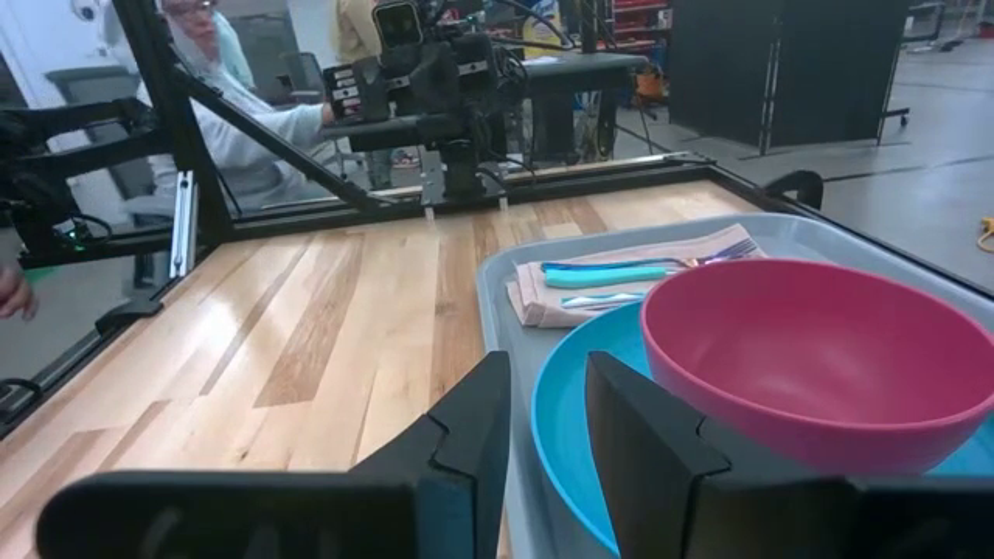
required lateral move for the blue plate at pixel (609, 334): right
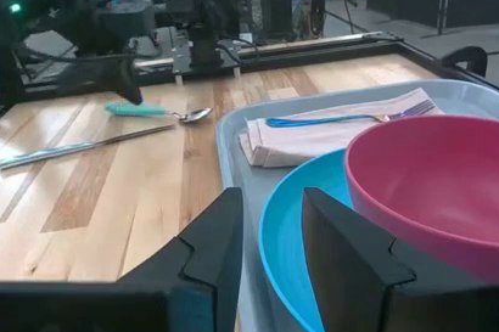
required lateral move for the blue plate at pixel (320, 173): right
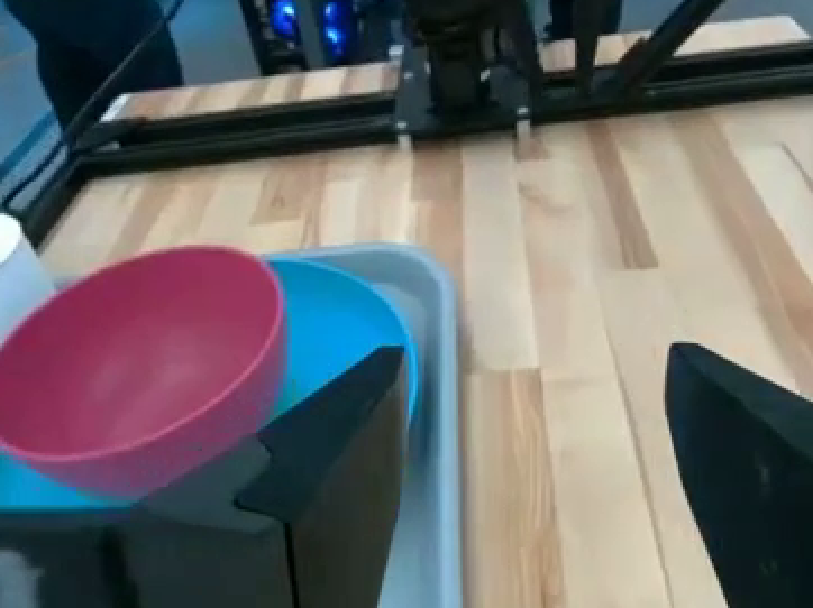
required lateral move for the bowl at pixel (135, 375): left
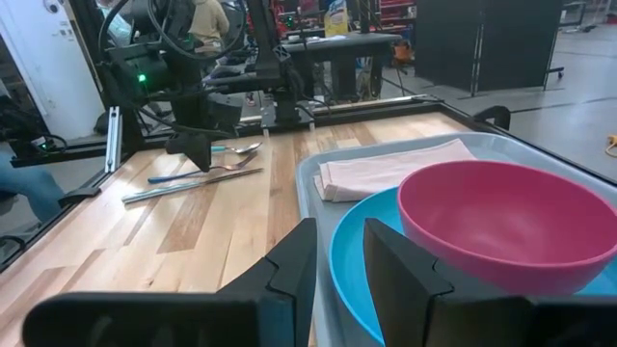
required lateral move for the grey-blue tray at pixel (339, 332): right
